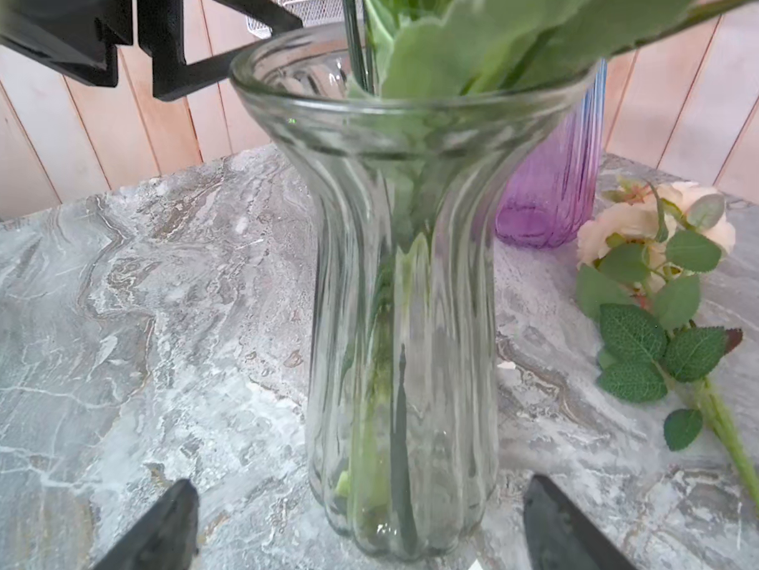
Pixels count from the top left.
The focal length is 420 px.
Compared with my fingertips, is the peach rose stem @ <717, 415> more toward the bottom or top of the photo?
Top.
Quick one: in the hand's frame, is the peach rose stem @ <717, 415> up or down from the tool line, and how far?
Down: 105 mm.
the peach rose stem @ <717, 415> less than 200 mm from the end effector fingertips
No.
